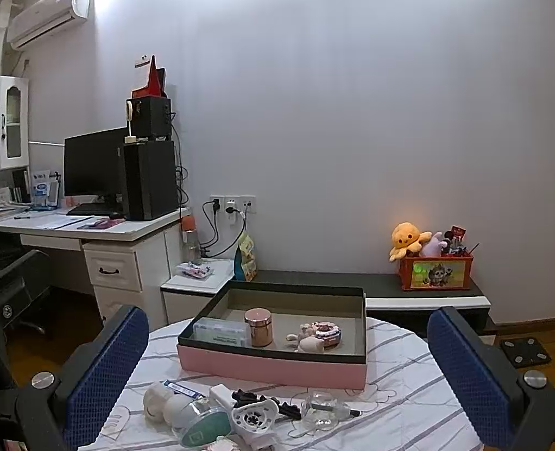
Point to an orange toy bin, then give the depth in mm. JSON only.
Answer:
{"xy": [436, 271], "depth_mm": 1323}

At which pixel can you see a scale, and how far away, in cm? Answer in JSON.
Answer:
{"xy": [525, 350], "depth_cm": 129.7}

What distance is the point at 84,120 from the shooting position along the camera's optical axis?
1788 millimetres

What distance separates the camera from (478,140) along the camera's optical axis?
1.353 meters

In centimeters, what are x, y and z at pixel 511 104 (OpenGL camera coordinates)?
(114.6, 58.6, -127.0)

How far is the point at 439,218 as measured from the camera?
147.5cm

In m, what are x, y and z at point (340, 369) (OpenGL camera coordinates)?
(0.082, -0.191, -0.410)

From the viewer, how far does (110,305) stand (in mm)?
1345

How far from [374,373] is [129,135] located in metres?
1.393

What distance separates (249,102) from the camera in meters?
1.549

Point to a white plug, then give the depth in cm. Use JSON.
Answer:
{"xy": [253, 418], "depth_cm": 33.5}

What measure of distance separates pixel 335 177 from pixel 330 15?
2.641ft

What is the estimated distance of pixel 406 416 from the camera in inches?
13.47

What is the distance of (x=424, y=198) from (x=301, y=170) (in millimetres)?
601

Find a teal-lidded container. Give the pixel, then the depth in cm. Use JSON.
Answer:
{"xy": [202, 426], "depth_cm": 31.1}

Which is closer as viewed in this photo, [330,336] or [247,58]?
[330,336]

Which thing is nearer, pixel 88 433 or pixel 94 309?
pixel 88 433

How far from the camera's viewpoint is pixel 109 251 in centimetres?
126.4

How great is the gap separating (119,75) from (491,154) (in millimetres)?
2066

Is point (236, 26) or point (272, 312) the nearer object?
point (272, 312)

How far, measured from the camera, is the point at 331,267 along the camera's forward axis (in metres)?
1.639
